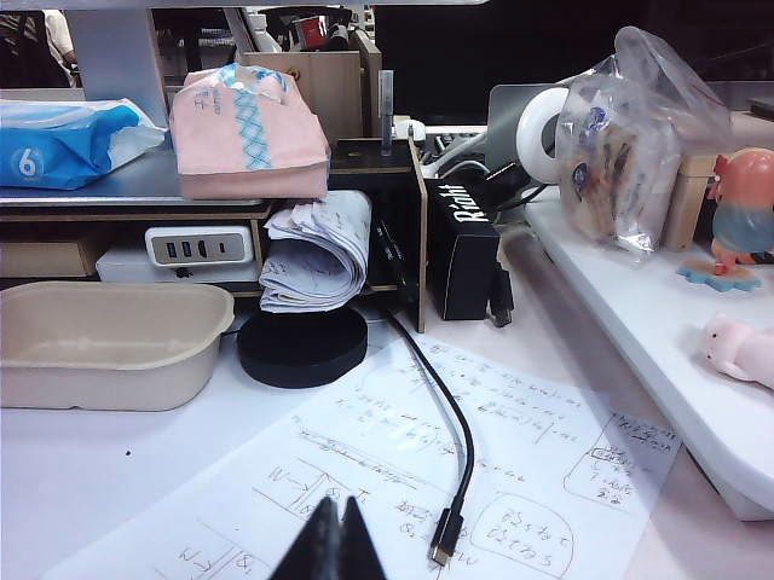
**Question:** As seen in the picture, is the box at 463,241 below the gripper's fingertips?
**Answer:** no

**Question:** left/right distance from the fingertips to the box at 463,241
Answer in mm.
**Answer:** 59 right

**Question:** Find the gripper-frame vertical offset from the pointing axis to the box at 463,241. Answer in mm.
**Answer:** 119 down

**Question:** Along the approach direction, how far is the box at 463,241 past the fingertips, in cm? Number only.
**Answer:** 33.9

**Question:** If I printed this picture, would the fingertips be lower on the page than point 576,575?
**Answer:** no

